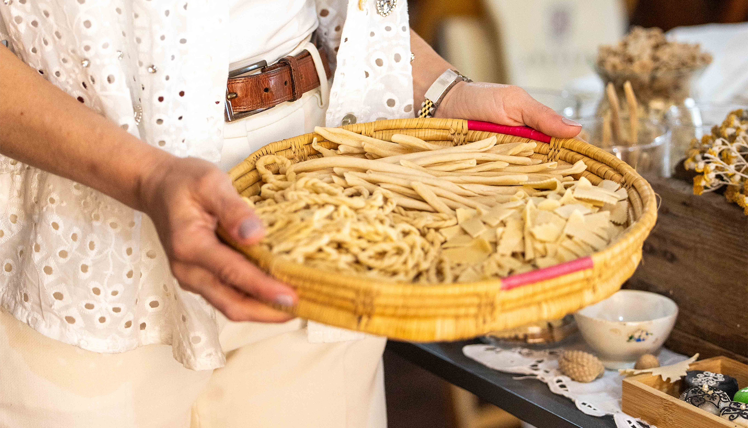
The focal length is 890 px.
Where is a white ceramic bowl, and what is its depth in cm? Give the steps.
Location: (627, 325)
Edges: (584, 339), (677, 311)
Apparent size = sqrt((677 - 584)^2 + (339 - 311)^2) = 97 px
Physical size: about 10.8 cm
Distance from the camera = focal length * physical size / apparent size = 890 * 10.8 / 97 = 99.1 cm
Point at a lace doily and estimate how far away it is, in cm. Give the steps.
Location: (561, 384)
Edges: (462, 348), (655, 427)
Apparent size = sqrt((655 - 462)^2 + (427 - 348)^2) = 209 px
Physical size: about 22.9 cm
Distance from the camera = focal length * physical size / apparent size = 890 * 22.9 / 209 = 97.5 cm
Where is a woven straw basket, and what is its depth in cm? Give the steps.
Location: (458, 298)
Edges: (231, 244), (644, 238)
Apparent size = sqrt((644 - 231)^2 + (244 - 238)^2) = 413 px
Physical size: about 31.2 cm
Distance from the camera = focal length * physical size / apparent size = 890 * 31.2 / 413 = 67.2 cm
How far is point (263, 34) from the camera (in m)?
0.85
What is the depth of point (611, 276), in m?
0.70
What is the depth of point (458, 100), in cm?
95.8
